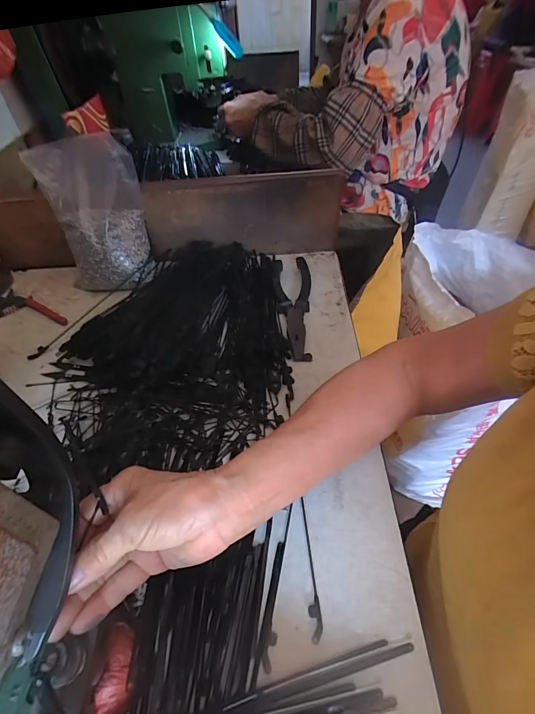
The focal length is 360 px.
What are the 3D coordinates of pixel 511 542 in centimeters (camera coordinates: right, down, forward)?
(13.4, 10.2, 20.1)

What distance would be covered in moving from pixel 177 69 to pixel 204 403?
2.888 feet

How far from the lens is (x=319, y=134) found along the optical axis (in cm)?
68.2

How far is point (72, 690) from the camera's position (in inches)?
8.72

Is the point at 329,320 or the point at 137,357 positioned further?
the point at 329,320

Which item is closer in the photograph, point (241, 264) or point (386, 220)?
point (241, 264)

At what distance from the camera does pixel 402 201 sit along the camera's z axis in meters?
0.853

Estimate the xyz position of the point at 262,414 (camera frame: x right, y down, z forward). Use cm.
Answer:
(-0.5, 5.9, 37.6)

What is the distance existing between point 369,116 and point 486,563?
72.1cm

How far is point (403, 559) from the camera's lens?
0.283 meters

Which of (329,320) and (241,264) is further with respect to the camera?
(241,264)

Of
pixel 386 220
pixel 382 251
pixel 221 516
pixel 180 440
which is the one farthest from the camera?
pixel 382 251

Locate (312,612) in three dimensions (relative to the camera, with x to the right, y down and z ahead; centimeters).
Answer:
(3.2, 18.4, 26.2)

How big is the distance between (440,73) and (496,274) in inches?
16.21

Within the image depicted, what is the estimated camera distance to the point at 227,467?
24.9 cm

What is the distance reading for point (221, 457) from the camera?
350mm

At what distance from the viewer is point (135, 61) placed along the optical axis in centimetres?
81.6

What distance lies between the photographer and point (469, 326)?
293 millimetres

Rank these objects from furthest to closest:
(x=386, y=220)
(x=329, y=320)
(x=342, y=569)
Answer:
(x=386, y=220) → (x=329, y=320) → (x=342, y=569)

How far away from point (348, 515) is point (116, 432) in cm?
23.7

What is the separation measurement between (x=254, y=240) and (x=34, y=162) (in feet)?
1.016

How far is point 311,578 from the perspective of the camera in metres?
0.277

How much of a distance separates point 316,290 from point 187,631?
1.308 feet
